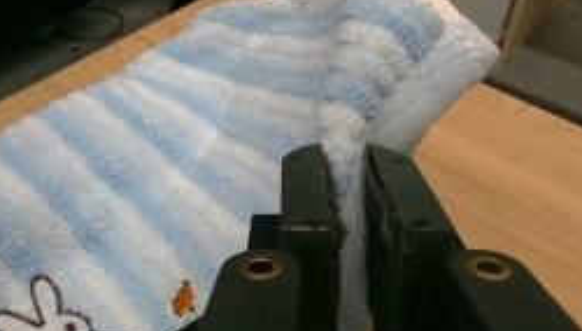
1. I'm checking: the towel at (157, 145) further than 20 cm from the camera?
nope
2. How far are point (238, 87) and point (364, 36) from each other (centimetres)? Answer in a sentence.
From point (238, 87) to point (364, 36) it is 5.9 cm.
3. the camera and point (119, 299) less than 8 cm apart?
nope
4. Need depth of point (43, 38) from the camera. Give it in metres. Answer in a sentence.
The distance between the lens and point (43, 38) is 1.490 m.
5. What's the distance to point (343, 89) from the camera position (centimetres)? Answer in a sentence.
The estimated depth of point (343, 89) from the camera is 12.4 cm.
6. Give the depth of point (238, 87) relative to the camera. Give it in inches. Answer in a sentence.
The camera sees point (238, 87) at a depth of 6.8 in.
